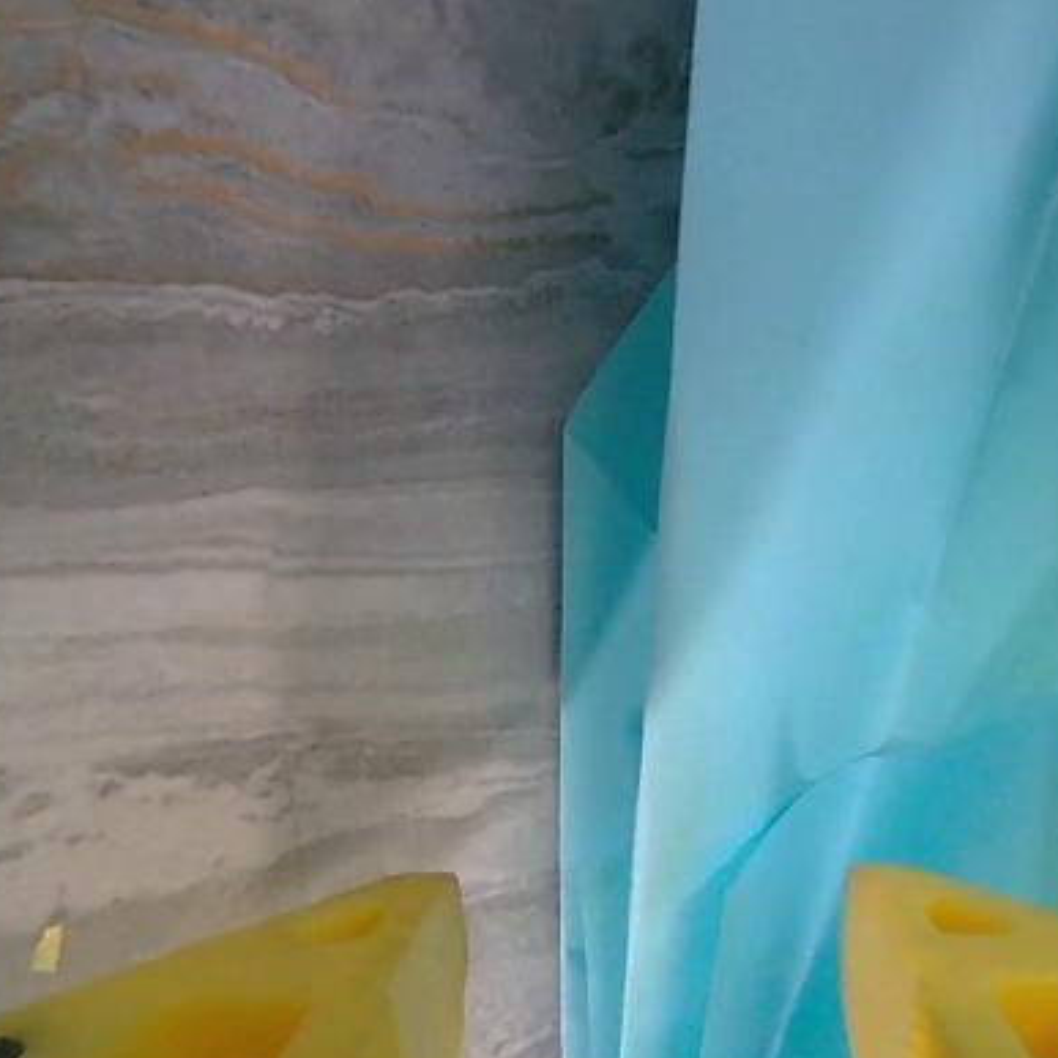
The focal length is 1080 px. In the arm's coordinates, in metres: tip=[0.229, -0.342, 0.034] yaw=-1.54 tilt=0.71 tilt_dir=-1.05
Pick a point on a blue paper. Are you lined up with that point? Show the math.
Blue paper: at (930, 583)
Going straight down, the gripper lands at: (540, 857)
Offset right in the picture ≈ 0.040 m
Offset up in the picture ≈ 0.025 m
Picture right, in the arm's axes = (cos(yaw), sin(yaw)) = (cos(-1.54), sin(-1.54)) = (0.031, -1.000)
Picture up, in the arm's axes = (-sin(yaw), cos(yaw)) = (1.000, 0.031)
Move = offset right × picture right + offset up × picture up = 0.040 × (0.031, -1.000) + 0.025 × (1.000, 0.031) = (0.026, -0.039) m
Goal = tip + move = (0.229, -0.342) + (0.026, -0.039) = (0.255, -0.381) m
Distance to move = √(0.026² + (-0.039)²) = 0.047 m
Lined up (within 0.02 m)? 0.047 ≥ 0.02, so no
